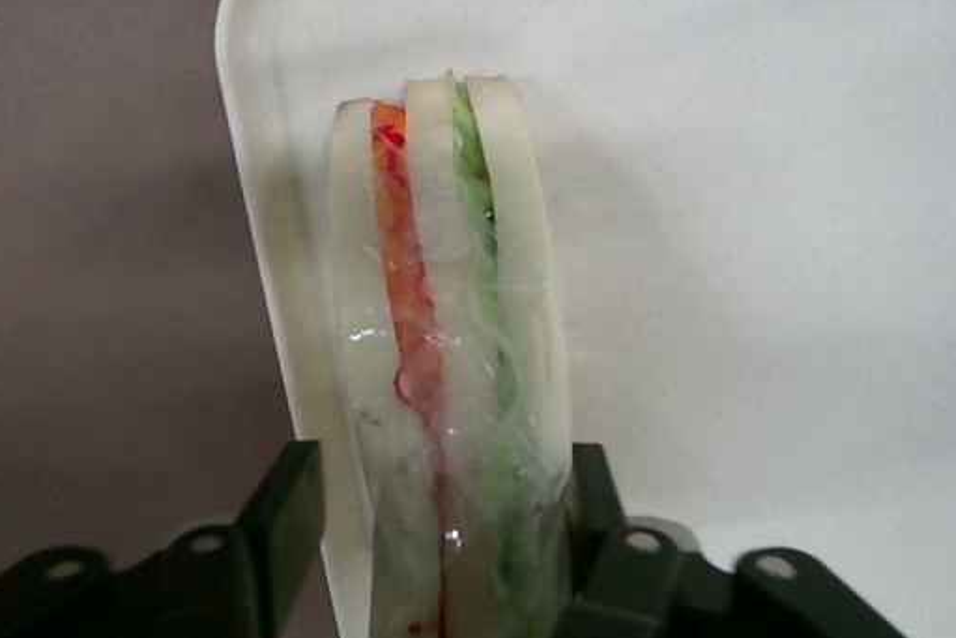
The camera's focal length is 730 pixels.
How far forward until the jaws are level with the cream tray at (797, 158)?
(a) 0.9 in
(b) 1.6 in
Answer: (b)
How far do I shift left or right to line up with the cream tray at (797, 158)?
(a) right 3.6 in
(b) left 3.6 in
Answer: (a)
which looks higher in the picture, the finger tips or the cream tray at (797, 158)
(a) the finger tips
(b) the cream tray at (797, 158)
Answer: (b)
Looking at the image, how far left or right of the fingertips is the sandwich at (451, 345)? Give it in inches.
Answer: Right 0.1 in
